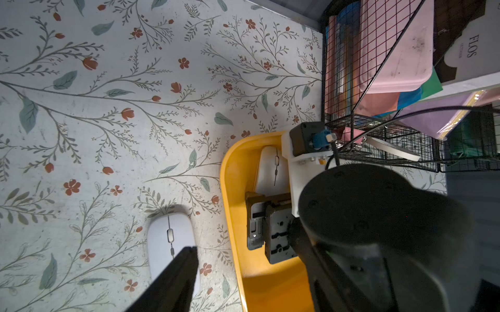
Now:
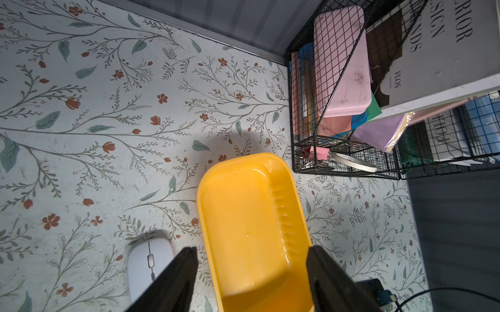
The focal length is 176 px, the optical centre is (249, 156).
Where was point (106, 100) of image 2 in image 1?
[124, 62]
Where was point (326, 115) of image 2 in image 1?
[369, 91]
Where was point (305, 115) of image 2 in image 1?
[340, 90]
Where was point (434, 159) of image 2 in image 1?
[497, 151]
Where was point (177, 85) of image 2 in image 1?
[200, 48]
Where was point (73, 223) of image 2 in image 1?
[93, 190]
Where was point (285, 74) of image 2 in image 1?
[320, 42]
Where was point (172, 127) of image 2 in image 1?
[193, 95]
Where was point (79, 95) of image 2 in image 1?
[96, 54]
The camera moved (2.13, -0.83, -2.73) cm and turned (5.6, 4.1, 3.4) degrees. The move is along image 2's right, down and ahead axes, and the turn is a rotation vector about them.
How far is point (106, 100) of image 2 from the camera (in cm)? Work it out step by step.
Same point in image 1: (124, 62)
Lens distortion: small, but non-square pixels can throw off triangulation
Estimated depth ~ 26.8 cm
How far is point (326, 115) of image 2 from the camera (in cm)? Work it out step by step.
Same point in image 1: (369, 91)
Lens distortion: small
Corrected for the turn = (369, 91) rotated by (-5.6, -4.1, -3.4) degrees = (345, 106)
Parallax in x = 345 - 326 = 19 px
Pixels from centre = 345 - 249 = 96 px
Depth = (focal length * move right - pixels from centre * move ahead) / parallax = (176 * 2.13 - 96 * (-2.73)) / 19 = (374.88 - (-262.08)) / 19 = 636.96 / 19 = 33.5 cm
